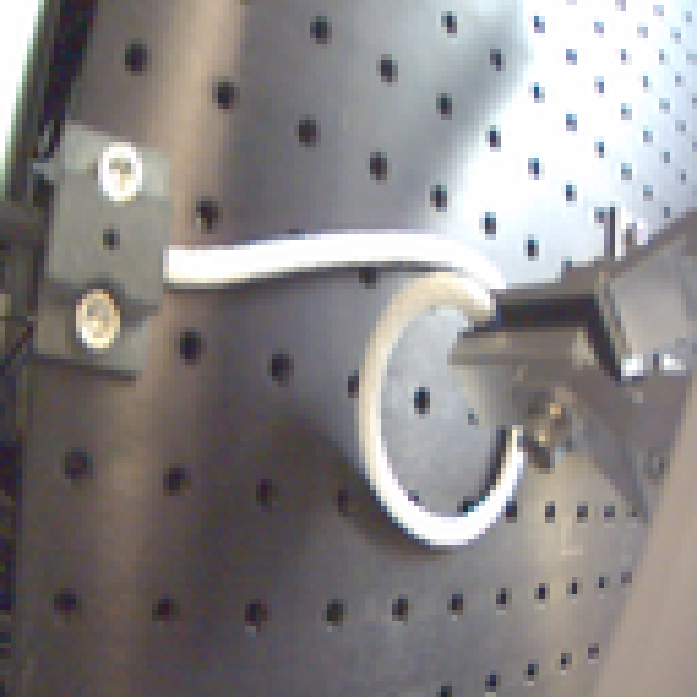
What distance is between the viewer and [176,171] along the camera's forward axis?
0.426ft

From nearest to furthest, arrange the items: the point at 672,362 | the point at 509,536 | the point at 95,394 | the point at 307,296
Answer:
1. the point at 95,394
2. the point at 307,296
3. the point at 509,536
4. the point at 672,362

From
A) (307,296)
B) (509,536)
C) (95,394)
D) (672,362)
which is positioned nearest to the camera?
(95,394)

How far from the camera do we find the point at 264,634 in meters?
0.142

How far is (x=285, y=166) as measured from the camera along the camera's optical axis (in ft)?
0.482

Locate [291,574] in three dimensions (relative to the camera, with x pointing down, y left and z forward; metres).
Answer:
(0.044, 0.016, 0.147)

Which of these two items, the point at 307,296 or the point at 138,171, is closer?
the point at 138,171

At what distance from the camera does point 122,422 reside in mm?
122

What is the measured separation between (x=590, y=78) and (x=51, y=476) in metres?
0.243

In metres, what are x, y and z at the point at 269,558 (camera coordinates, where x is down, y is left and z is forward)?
(0.040, 0.022, 0.143)

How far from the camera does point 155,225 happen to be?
117mm

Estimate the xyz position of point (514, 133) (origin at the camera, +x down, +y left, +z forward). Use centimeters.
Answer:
(-6.1, -6.0, 20.1)

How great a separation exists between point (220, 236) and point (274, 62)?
0.130ft

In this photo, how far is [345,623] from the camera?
157 millimetres

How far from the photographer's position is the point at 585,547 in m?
0.228

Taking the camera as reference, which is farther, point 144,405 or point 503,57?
point 503,57

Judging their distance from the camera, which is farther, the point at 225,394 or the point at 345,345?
the point at 345,345

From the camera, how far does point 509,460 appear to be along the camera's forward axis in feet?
0.628

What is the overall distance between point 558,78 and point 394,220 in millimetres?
107

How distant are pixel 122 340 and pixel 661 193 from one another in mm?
276

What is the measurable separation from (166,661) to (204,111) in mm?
102

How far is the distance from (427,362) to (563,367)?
7.3 centimetres

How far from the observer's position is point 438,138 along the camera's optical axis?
17.9cm
